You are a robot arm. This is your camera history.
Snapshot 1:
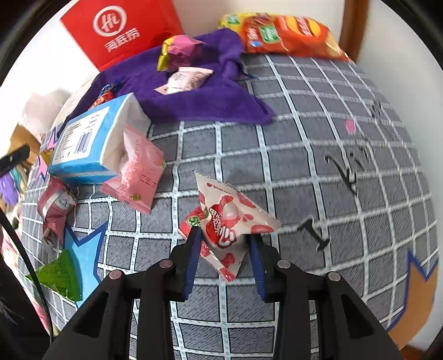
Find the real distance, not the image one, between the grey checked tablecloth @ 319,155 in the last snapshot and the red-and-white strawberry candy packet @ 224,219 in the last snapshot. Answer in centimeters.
10.8
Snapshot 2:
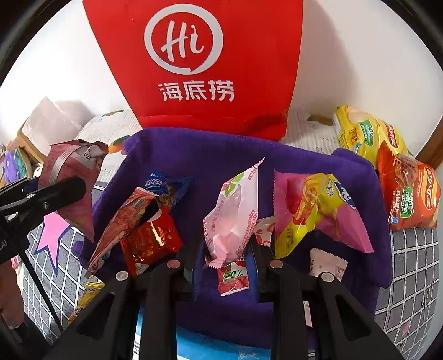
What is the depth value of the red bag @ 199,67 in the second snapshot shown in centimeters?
13.9
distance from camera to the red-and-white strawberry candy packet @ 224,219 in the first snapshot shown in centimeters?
10.9
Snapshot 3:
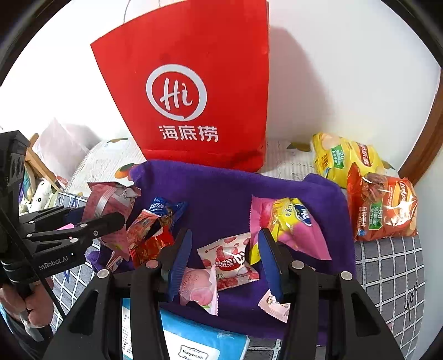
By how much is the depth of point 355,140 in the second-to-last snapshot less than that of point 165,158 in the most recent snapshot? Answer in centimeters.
10.5
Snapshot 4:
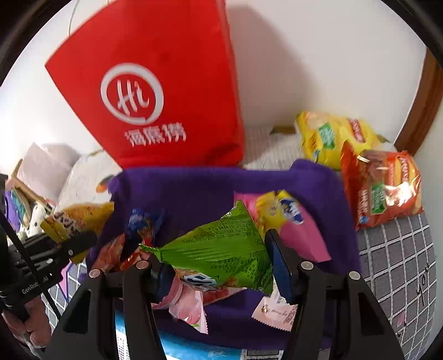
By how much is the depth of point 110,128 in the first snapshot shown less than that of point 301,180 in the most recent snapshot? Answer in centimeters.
7.5
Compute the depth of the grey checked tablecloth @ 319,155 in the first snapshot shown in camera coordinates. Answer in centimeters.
14.2
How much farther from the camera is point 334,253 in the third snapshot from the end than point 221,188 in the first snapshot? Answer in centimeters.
2.6
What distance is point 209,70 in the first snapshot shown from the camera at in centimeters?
20.6
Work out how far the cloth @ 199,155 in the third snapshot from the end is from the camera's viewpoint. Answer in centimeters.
21.3
